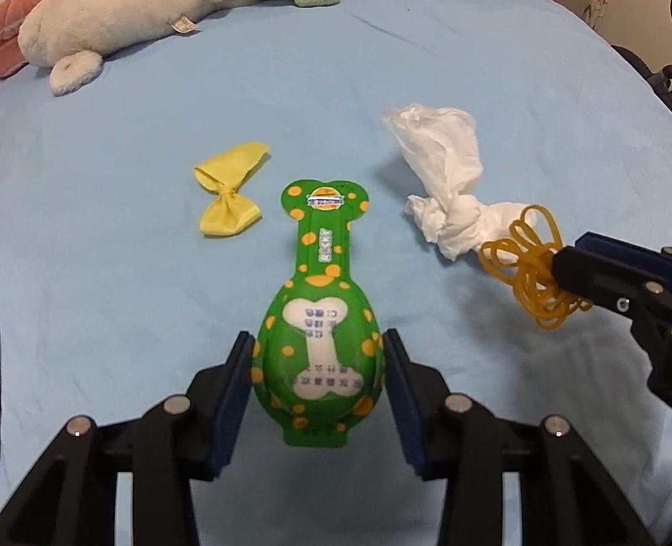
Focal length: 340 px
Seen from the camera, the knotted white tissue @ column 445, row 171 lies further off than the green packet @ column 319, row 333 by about 64 mm.
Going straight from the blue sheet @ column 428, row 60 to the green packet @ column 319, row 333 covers 283 mm.
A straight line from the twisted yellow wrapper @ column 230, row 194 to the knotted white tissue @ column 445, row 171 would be 124 mm long.
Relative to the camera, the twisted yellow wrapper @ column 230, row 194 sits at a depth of 191 mm.
